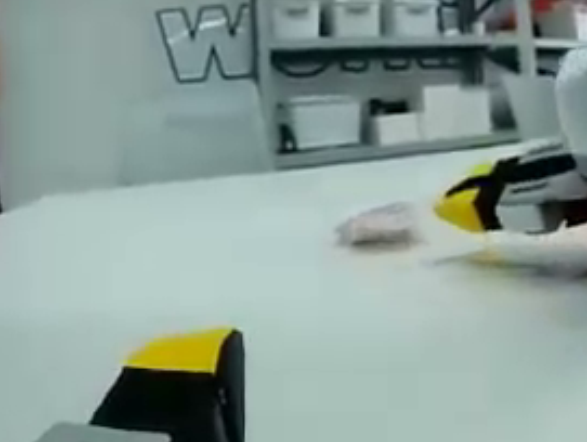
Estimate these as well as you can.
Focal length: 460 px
Work out whether the white table located at <380, 330> or pixel <152, 243> is the more distant one.
Answer: pixel <152, 243>
What depth would a depth sensor at the camera report for pixel <295, 111>?
Answer: 123 inches
In this picture, how far from the camera is pixel <139, 157>?
Answer: 59 inches
For my depth test, please say which of pixel <486, 180> and pixel <393, 369> is the farther object.
Answer: pixel <486, 180>
Camera distance of pixel <323, 35>?
Answer: 124 inches
